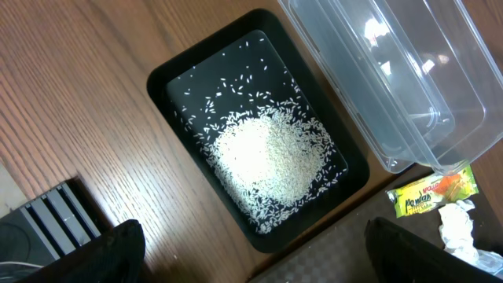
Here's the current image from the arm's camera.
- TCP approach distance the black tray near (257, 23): 314 millimeters
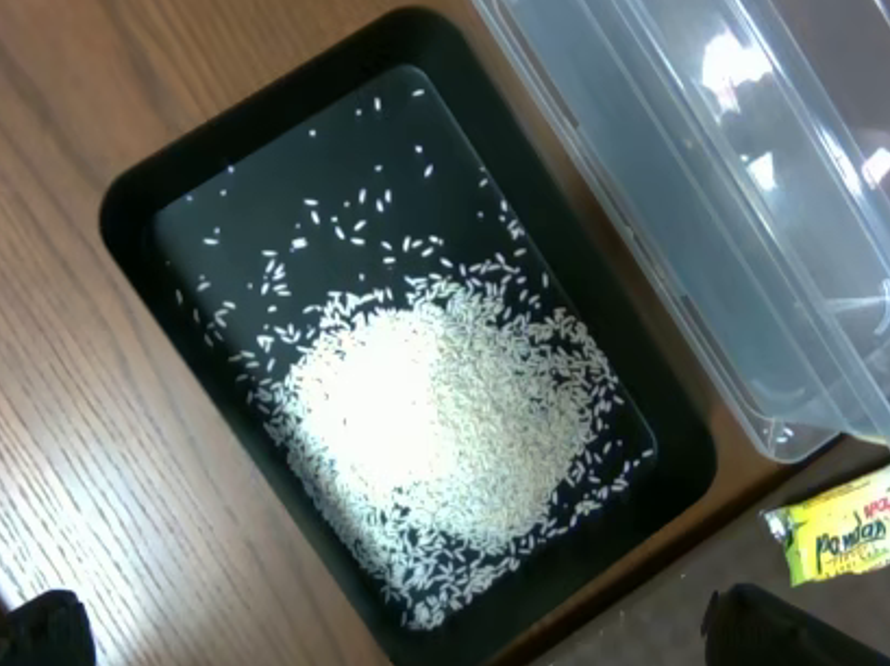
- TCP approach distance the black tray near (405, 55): 314 millimeters
